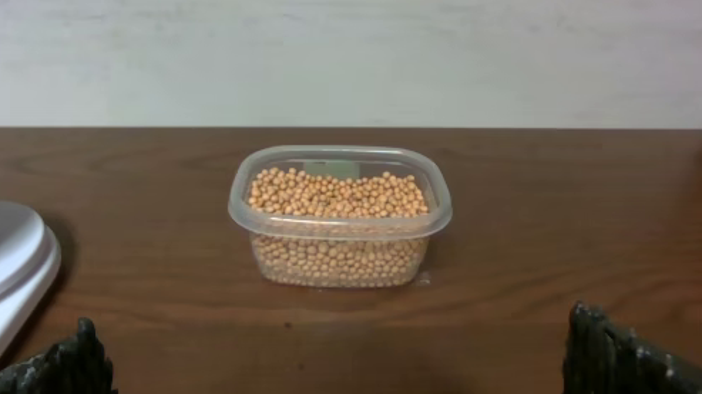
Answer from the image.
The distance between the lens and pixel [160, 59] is 0.56 meters.
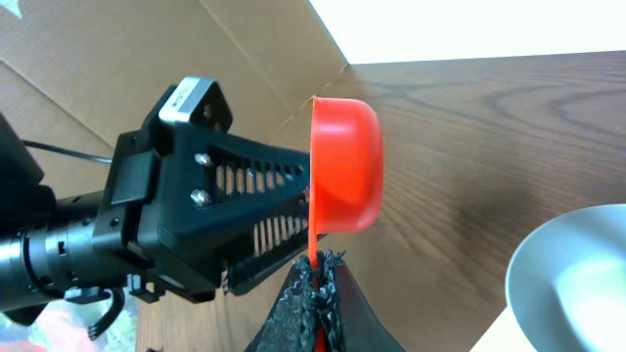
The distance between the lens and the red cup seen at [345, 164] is 0.10 meters.
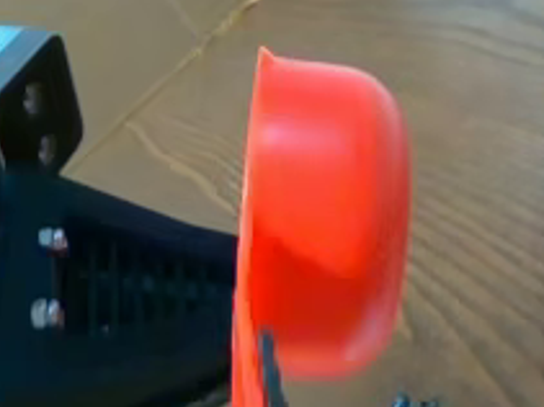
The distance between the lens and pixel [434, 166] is 0.54 meters.
